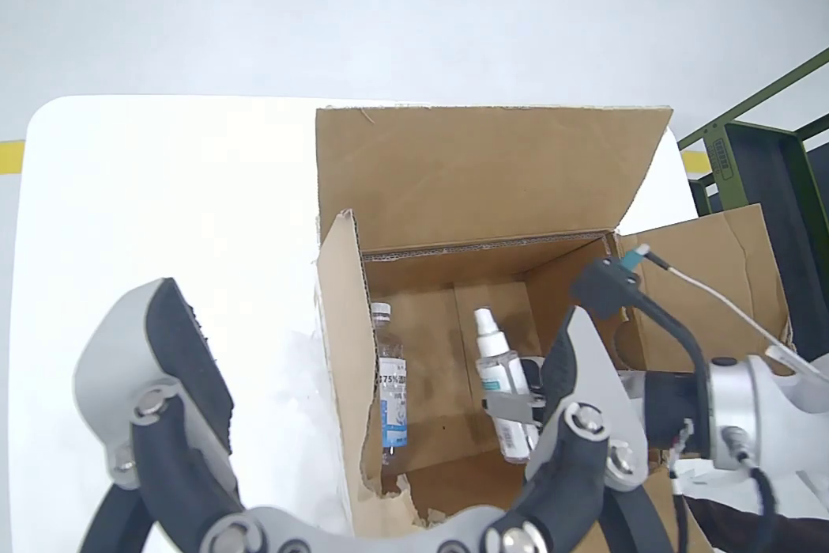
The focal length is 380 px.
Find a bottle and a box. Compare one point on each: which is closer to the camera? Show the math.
Bottle: at (389, 348), depth ≈ 42.1 cm
Box: at (449, 211), depth ≈ 31.5 cm
Depths: 31.5 < 42.1
Answer: box
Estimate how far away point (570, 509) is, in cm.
6.7
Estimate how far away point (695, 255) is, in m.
0.35
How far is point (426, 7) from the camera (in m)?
1.41
